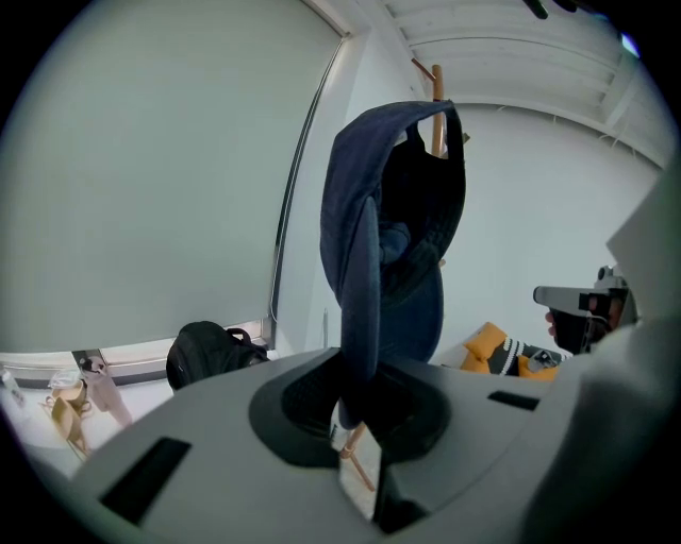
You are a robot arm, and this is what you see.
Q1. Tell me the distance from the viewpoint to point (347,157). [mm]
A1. 90 mm

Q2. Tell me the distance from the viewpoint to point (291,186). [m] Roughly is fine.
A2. 0.63 m

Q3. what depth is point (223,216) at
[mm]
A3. 480 mm

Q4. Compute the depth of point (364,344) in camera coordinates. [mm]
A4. 82 mm

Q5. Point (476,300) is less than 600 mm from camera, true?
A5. No

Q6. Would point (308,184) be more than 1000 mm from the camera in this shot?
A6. No

